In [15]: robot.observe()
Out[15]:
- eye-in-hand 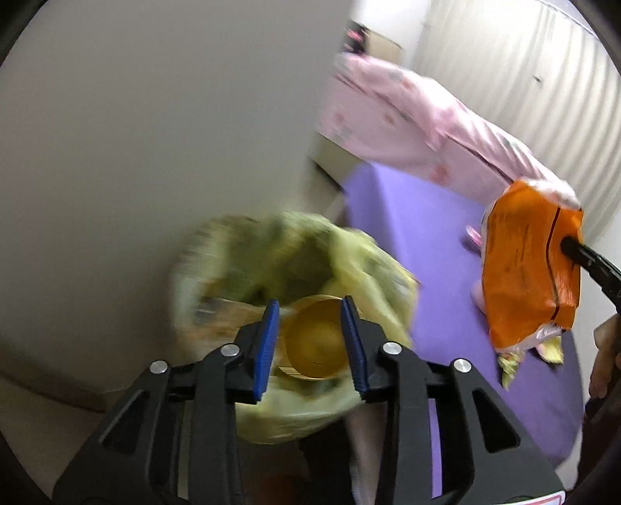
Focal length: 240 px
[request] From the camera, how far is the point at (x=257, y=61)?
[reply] 13 centimetres
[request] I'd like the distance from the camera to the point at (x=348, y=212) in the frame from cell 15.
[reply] 46 centimetres
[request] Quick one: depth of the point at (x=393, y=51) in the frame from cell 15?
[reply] 176 centimetres
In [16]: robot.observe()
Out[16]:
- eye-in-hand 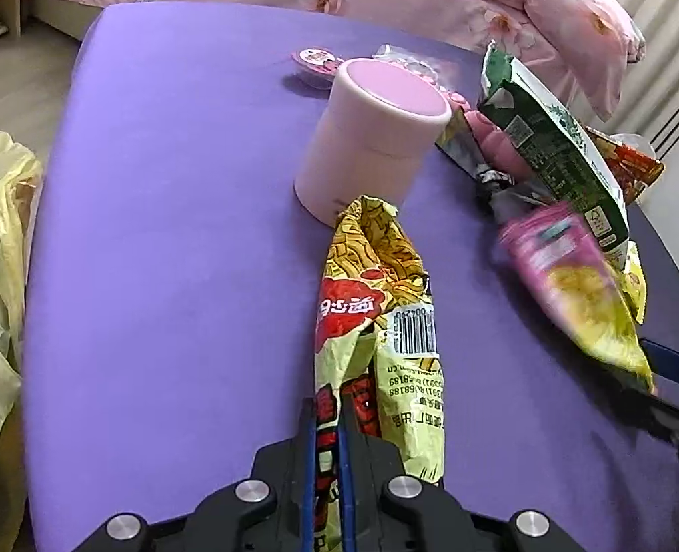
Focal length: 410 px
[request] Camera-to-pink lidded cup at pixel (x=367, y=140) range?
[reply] 15 centimetres
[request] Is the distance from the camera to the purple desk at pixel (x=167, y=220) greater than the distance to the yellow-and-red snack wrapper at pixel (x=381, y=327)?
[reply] Yes
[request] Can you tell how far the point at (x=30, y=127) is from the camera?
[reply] 80 centimetres
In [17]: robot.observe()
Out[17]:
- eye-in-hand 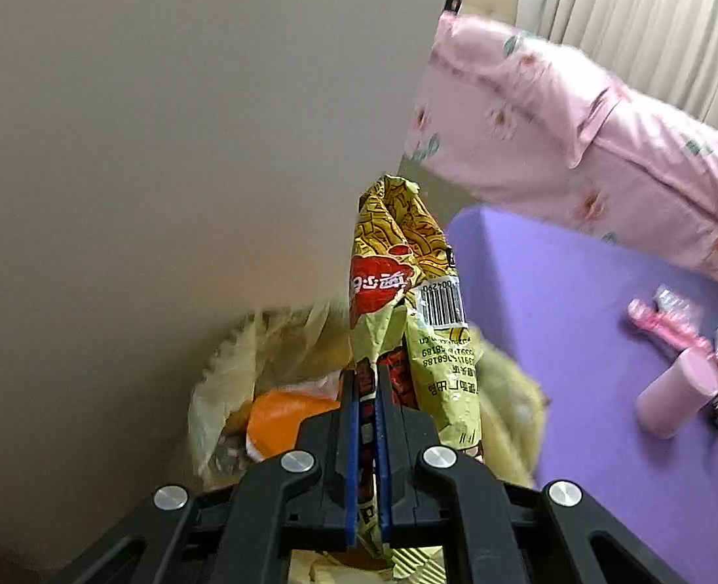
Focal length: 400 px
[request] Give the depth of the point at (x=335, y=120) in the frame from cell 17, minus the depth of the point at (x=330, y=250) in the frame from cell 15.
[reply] -7 centimetres
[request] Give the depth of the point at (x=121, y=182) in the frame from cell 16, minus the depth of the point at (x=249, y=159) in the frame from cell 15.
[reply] -3 centimetres
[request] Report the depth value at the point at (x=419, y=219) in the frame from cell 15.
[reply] 35 centimetres
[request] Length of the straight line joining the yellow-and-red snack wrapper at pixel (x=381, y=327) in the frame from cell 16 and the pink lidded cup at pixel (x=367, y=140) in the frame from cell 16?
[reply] 7 centimetres
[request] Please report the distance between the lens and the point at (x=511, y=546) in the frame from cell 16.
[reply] 6 centimetres
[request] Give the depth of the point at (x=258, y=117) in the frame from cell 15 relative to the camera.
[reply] 17 centimetres
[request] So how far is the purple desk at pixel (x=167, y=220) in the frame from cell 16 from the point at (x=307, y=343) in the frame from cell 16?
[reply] 8 centimetres
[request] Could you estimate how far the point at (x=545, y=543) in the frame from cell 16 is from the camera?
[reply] 5 centimetres
